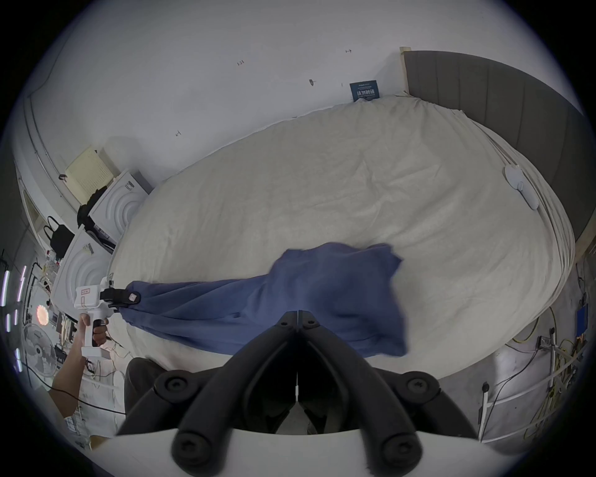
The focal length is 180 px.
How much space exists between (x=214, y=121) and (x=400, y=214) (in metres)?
1.238

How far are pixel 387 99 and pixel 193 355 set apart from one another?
1.274 m

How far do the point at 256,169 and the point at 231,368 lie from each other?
0.577 m

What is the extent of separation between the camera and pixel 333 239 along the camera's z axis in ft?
0.982

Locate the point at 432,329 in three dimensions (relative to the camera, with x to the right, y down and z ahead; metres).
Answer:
(0.175, 0.117, 0.166)

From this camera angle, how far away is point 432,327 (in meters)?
0.167

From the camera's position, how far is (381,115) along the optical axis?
0.534 metres

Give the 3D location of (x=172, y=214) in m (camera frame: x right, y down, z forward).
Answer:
(-0.516, -0.102, 0.603)

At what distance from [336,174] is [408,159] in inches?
7.39

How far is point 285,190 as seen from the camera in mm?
420

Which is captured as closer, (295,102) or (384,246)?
(384,246)

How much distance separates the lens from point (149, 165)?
110.9 centimetres

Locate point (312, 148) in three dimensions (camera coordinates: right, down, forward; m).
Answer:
(0.046, -0.283, 0.508)

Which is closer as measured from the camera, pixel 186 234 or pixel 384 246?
pixel 384 246

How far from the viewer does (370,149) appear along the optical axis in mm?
412

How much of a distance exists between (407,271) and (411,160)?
28.7 centimetres

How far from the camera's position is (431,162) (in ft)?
1.038

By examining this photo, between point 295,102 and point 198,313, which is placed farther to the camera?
point 295,102

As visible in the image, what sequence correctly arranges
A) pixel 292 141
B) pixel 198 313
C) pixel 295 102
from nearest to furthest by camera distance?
pixel 198 313
pixel 292 141
pixel 295 102

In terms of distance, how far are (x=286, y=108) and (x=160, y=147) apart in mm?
1043

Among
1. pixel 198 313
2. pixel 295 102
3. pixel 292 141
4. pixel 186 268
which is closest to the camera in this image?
pixel 198 313

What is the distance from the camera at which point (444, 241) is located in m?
0.220

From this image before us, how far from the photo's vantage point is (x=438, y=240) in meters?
0.226
